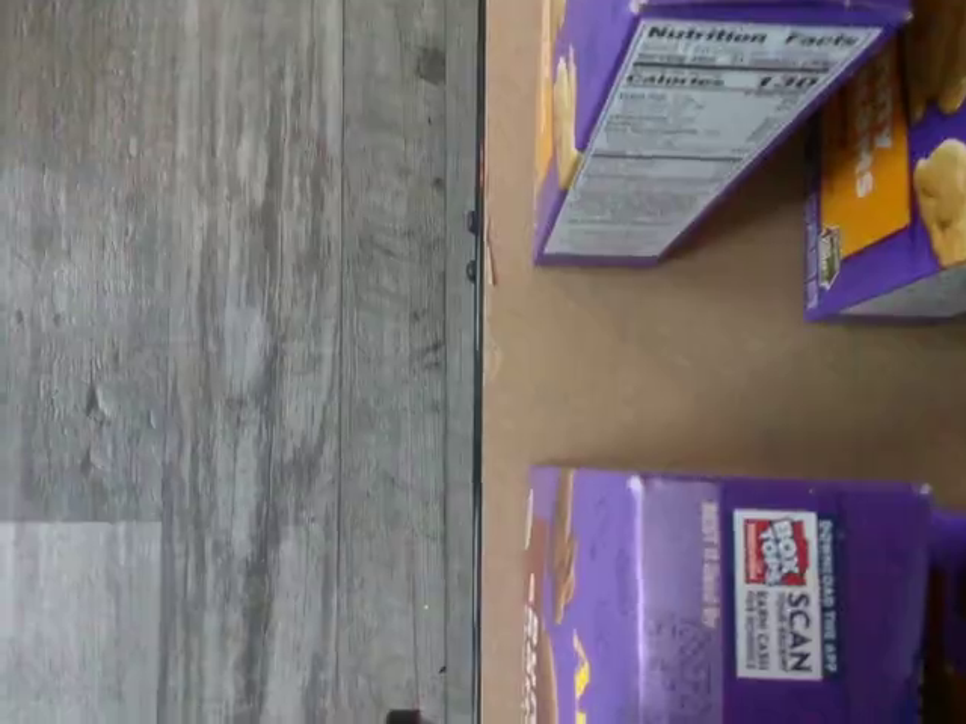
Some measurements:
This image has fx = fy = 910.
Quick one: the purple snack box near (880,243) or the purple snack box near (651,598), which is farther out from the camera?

I think the purple snack box near (880,243).

